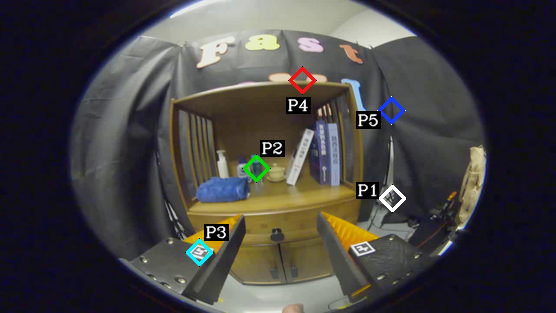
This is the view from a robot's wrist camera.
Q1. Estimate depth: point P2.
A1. Relative to the camera, point P2 sits at a depth of 24.1 in.

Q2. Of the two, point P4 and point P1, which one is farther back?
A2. Depth comparison of point P4 and point P1: the farther is point P1.

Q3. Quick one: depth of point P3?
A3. Judging by eye, point P3 is 2.3 in from the camera.

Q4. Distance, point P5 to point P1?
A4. Going straight from point P5 to point P1 covers 34.8 in.

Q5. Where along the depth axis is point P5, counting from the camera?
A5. From where the picture was taken, point P5 is about 31.5 in away.

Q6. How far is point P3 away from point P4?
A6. As the crow flies, point P3 to point P4 is 35.1 in.

